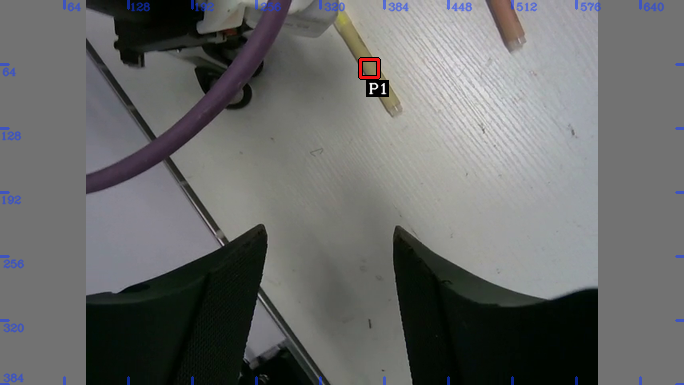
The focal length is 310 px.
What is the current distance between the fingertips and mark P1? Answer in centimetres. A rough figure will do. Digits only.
16

